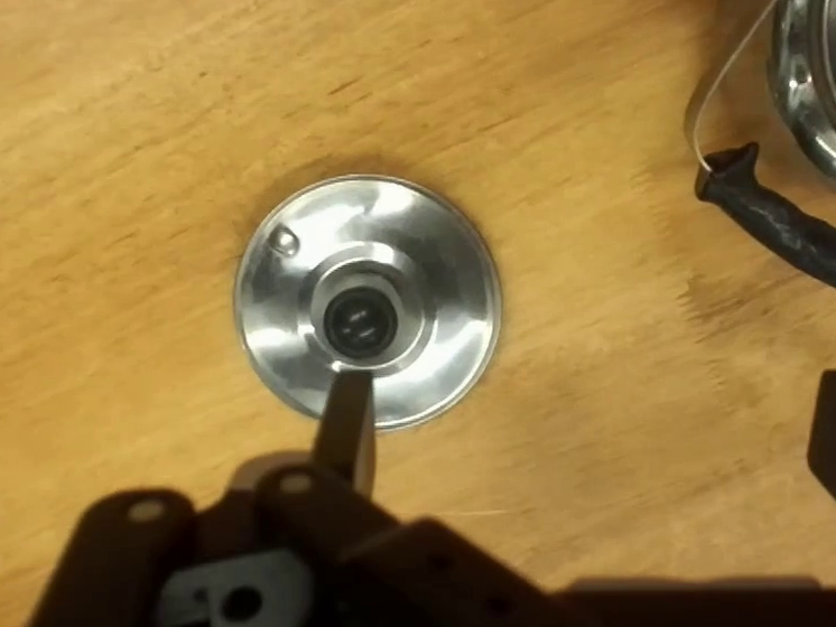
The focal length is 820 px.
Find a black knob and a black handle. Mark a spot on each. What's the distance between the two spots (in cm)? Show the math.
Black knob: at (358, 326), depth ≈ 27.8 cm
Black handle: at (801, 236), depth ≈ 23.5 cm
Difference across the image ≈ 13.5 cm
Depth difference = 27.8 - 23.5 = 4.3 cm
Distance = sqrt(difference across the image^2 + depth difference^2) = sqrt(13.5^2 + 4.3^2) = 14.2 cm
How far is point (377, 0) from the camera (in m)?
0.276
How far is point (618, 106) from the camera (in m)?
0.287
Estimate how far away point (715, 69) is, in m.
0.226
